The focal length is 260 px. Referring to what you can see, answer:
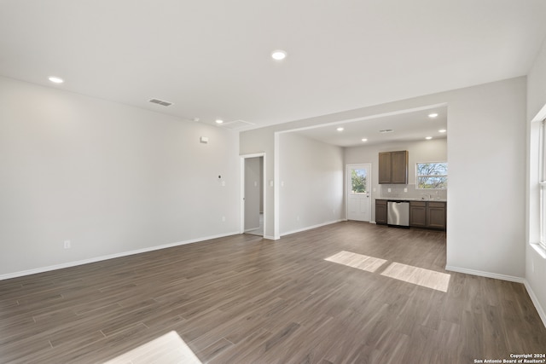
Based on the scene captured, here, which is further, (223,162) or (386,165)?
(386,165)

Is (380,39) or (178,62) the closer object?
(380,39)

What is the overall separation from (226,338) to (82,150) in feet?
12.8

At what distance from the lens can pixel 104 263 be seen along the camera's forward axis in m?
4.24

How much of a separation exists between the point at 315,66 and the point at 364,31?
31.7 inches

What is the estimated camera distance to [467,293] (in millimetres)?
3068

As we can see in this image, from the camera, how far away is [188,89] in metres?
3.91

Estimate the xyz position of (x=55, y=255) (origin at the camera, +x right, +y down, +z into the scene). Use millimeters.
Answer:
(-3361, 1136, 3969)

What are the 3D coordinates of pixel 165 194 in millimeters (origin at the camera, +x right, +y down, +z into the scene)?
(-2219, 265, 5312)

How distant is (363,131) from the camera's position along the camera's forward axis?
6598 millimetres

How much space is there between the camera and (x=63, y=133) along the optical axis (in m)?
4.05

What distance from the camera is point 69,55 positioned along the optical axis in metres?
2.93

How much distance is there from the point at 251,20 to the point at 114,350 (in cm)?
297

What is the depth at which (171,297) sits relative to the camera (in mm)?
2992

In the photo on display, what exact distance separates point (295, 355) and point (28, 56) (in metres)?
4.20

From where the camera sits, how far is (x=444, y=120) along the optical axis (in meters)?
5.41

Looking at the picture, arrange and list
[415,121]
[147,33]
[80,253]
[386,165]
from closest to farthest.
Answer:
1. [147,33]
2. [80,253]
3. [415,121]
4. [386,165]

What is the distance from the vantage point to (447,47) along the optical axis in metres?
2.71

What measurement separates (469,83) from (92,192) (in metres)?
6.09

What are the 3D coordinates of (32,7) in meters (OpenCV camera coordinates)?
(-1.98, -1.44, 2.12)

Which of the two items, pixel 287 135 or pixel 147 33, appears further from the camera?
pixel 287 135

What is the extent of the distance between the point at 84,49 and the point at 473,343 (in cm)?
465

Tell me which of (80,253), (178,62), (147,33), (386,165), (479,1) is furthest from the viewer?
(386,165)
